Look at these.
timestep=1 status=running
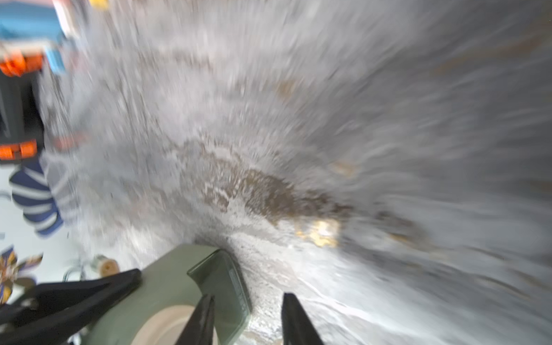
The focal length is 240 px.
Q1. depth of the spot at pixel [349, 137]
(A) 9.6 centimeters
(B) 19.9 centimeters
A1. (A) 9.6 centimeters

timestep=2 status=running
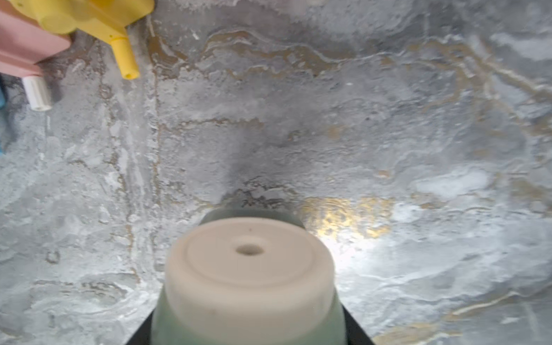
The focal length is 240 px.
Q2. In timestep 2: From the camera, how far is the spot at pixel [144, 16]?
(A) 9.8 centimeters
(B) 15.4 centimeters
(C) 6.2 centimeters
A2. (B) 15.4 centimeters

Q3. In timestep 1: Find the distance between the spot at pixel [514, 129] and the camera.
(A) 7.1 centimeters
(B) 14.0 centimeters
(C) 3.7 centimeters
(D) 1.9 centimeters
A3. (A) 7.1 centimeters

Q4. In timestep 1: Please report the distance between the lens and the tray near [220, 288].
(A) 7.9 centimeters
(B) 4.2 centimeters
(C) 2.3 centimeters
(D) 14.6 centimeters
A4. (D) 14.6 centimeters

